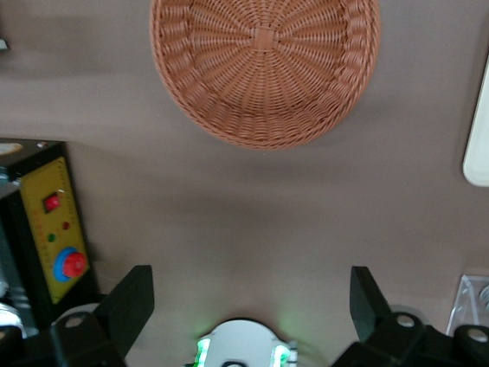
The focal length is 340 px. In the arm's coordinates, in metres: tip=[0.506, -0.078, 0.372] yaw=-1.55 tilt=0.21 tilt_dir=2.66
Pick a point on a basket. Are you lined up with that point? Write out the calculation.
Basket: at (264, 39)
Going straight down, the gripper lands at: (293, 117)
Error right in the picture ≈ -0.042 m
Error up in the picture ≈ 0.108 m
Picture right, in the arm's axes = (cos(yaw), sin(yaw)) = (cos(-1.55), sin(-1.55)) = (0.021, -1.000)
Picture up, in the arm's axes = (-sin(yaw), cos(yaw)) = (1.000, 0.021)
Move = error right · picture right + error up · picture up = -0.042 · (0.021, -1.000) + 0.108 · (1.000, 0.021) = (0.107, 0.044) m
Target = tip + move = (0.506, -0.078) + (0.107, 0.044) = (0.613, -0.034) m
Length of the move = √(0.107² + 0.044²) = 0.116 m
Lined up (within 0.02 m)? 0.116 ≥ 0.02, so no
